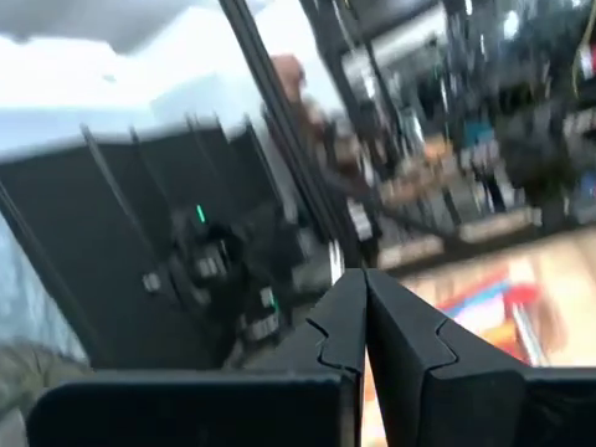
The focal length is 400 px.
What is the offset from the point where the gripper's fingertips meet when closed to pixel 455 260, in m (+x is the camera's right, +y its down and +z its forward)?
(0.259, 0.047, 0.592)

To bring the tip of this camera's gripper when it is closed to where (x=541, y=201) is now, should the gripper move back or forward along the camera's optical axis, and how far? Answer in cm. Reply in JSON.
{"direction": "forward", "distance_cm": 51.1}

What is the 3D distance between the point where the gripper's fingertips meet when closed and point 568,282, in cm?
50.8

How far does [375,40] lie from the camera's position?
3.10 meters

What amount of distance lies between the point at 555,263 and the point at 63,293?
2.23 m

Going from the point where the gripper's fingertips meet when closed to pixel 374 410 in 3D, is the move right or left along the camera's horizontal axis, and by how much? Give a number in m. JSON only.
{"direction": "right", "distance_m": 0.065}

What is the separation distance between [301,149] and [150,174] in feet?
7.49

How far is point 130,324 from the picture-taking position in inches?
93.18

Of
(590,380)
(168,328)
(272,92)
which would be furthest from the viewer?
(168,328)

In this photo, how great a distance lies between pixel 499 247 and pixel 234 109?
3348 millimetres

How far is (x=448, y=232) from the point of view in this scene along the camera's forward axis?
704mm

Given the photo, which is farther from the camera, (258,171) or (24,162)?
(258,171)

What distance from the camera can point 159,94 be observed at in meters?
3.69

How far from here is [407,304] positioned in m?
0.08

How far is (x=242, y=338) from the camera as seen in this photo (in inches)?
120.19

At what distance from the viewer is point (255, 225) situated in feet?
3.15

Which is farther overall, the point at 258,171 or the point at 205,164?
the point at 258,171

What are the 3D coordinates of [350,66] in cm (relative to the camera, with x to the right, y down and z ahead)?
(41.4, -122.4, 312.7)

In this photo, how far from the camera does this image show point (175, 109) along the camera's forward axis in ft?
12.15

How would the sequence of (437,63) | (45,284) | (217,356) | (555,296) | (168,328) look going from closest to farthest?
1. (555,296)
2. (45,284)
3. (168,328)
4. (217,356)
5. (437,63)

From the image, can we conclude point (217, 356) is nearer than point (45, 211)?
No

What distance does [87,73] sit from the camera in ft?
10.92

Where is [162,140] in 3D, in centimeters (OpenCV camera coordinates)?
(-95.5, -58.4, 295.1)

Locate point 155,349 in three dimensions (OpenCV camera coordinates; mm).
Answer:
(-826, 737, 2446)

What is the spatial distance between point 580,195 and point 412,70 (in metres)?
2.78

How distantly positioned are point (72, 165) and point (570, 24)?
3.88 metres

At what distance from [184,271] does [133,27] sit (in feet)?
10.97
